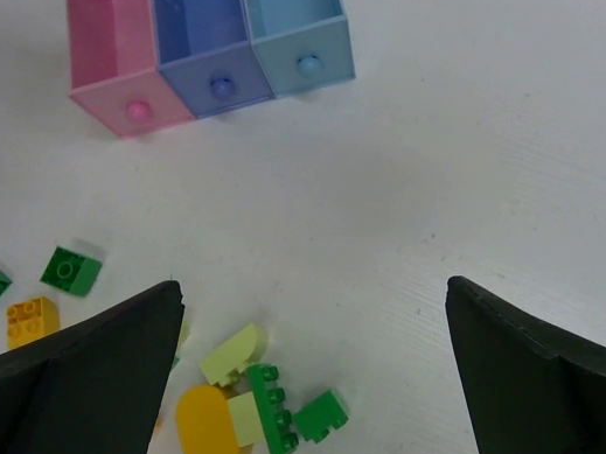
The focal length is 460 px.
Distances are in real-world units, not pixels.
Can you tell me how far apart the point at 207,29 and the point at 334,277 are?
0.884 feet

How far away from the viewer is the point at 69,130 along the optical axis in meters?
0.45

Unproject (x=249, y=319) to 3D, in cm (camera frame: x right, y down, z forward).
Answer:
(-4.1, 7.1, 35.8)

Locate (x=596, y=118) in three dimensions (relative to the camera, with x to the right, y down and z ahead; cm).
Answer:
(23.2, -8.6, 35.1)

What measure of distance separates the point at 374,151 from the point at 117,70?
261 mm

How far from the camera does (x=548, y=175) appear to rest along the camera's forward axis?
34.5 centimetres

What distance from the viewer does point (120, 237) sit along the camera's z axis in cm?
40.2

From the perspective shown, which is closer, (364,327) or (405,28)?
(364,327)

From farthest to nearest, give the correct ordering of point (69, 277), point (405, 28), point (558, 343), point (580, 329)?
point (405, 28)
point (69, 277)
point (580, 329)
point (558, 343)

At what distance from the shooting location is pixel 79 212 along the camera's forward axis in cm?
41.7

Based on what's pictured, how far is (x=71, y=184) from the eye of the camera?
0.43 meters

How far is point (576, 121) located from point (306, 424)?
0.31 meters

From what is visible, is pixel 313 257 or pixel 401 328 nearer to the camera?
pixel 401 328

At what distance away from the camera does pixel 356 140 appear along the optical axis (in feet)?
1.26

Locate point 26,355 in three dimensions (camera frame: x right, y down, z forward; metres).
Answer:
(-0.053, 0.025, 0.091)

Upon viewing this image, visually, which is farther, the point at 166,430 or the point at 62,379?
the point at 166,430

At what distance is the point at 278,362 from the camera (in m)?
0.34

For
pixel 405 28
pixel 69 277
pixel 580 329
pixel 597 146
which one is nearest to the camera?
pixel 580 329

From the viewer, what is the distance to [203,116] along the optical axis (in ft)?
1.37

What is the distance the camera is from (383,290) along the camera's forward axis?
34.5 centimetres

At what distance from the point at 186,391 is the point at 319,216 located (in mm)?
162

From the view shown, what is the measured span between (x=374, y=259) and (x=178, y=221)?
0.551 ft

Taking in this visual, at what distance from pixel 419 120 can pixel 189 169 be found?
201 millimetres
